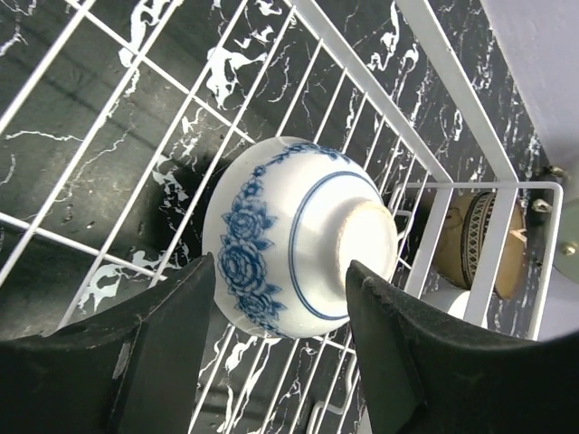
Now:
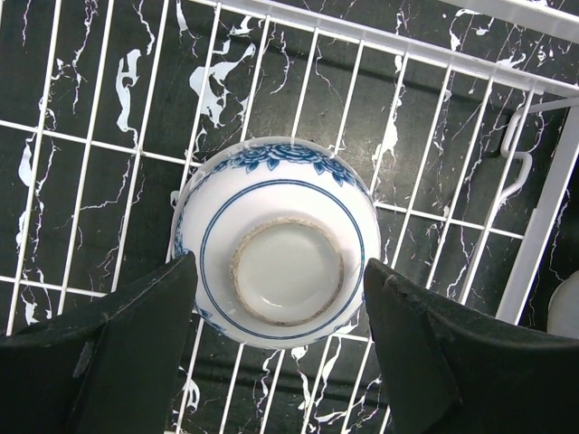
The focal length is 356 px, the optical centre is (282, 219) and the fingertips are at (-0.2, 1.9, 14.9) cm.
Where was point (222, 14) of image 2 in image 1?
[249, 13]
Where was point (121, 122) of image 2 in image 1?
[124, 55]
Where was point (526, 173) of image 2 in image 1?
[410, 225]
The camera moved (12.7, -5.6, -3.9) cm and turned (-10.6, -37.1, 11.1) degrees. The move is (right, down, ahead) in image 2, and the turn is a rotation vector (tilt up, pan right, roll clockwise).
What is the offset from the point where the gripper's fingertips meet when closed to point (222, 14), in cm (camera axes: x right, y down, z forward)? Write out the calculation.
In image 1: (249, 13)
Lens distortion: small
With the camera's turn undone = (249, 13) rotated by (10.6, 37.1, -11.1) degrees = (452, -138)
Shift in x = 452 - 222 = 230 px
Pixels from centre = 452 - 282 = 170 px
Depth = (focal length * move right - pixels from centre * move ahead) / shift = (356 * 12.7 - 170 * (-3.9)) / 230 = (4521.2 - (-663)) / 230 = 5184.2 / 230 = 22.5 cm
Right of the camera ~ -3.9 cm
Down from the camera ~ -13.1 cm
From the fingertips = (right, down, depth) - fingertips = (-3.9, -13.1, 22.5) - (-0.2, 1.9, 14.9) = (-3.7, -15.0, 7.6) cm
Between the fingers? no
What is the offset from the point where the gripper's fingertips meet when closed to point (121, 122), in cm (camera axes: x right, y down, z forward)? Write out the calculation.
In image 1: (124, 55)
Lens distortion: small
With the camera's turn undone = (124, 55) rotated by (10.6, 37.1, -11.1) degrees = (326, -1)
Shift in x = 326 - 121 = 205 px
Pixels from centre = 326 - 282 = 44 px
Depth = (focal length * move right - pixels from centre * move ahead) / shift = (356 * 12.7 - 44 * (-3.9)) / 205 = (4521.2 - (-171.6)) / 205 = 4692.8 / 205 = 22.9 cm
Right of the camera ~ -10.5 cm
Down from the camera ~ -6.3 cm
From the fingertips = (right, down, depth) - fingertips = (-10.5, -6.3, 22.9) - (-0.2, 1.9, 14.9) = (-10.3, -8.2, 8.0) cm
Between the fingers? no
